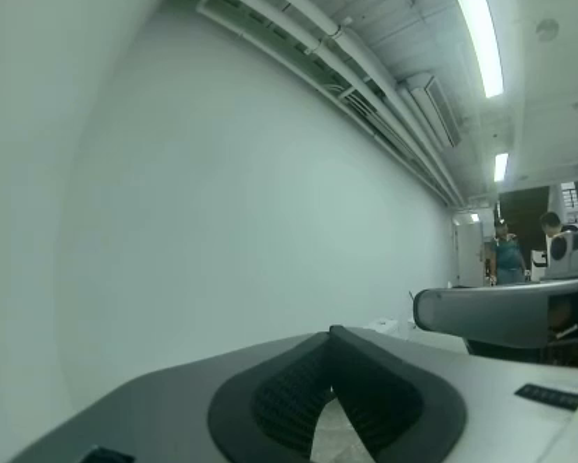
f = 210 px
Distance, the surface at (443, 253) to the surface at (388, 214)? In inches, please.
It comes to 91.7 inches.
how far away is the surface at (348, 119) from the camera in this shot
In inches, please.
Close to 71.2 inches.
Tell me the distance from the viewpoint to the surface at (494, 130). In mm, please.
1728 millimeters, roughly.
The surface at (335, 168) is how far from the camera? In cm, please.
160.6 centimeters.
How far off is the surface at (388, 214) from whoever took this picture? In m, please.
It's roughly 2.086 meters from the lens.
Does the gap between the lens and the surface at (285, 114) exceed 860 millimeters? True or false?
True
